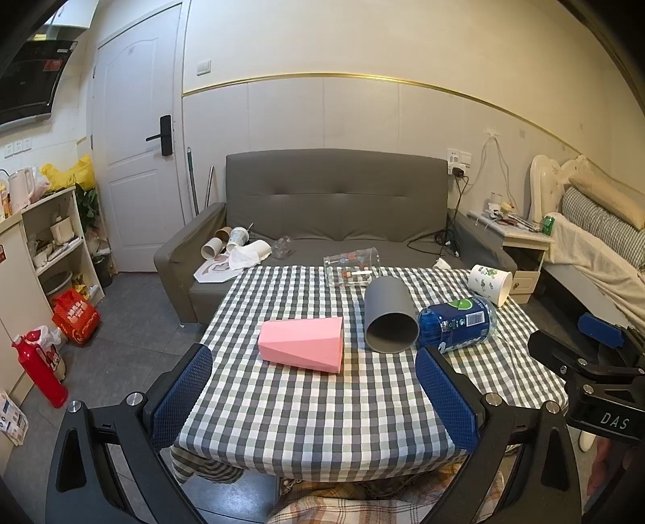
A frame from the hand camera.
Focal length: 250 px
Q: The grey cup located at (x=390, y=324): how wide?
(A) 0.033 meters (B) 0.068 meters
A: (B)
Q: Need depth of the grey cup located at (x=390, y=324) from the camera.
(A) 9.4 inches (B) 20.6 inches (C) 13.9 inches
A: (C)
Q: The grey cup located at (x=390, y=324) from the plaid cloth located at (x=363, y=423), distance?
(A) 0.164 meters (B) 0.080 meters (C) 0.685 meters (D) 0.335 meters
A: (A)
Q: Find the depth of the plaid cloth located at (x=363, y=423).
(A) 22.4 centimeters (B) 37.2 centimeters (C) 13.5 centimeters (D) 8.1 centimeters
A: (A)
